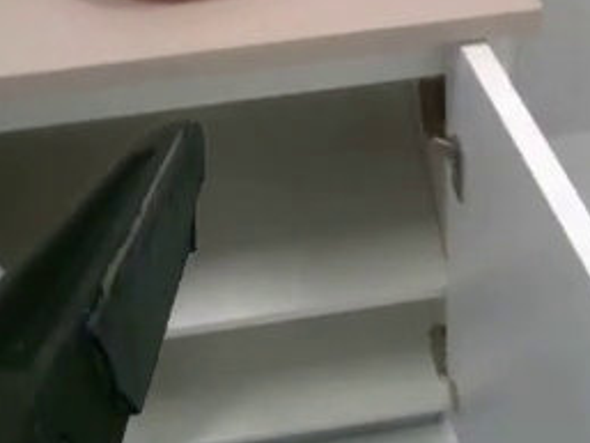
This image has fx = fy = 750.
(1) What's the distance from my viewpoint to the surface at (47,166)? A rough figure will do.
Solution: 90 centimetres, roughly.
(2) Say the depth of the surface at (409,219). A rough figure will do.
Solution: It's roughly 79 centimetres from the lens.
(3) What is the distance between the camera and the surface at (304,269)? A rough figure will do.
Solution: Maybe 79 centimetres.
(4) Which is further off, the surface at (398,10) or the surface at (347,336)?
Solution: The more distant is the surface at (347,336).
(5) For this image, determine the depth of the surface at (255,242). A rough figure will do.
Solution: 81 centimetres, roughly.
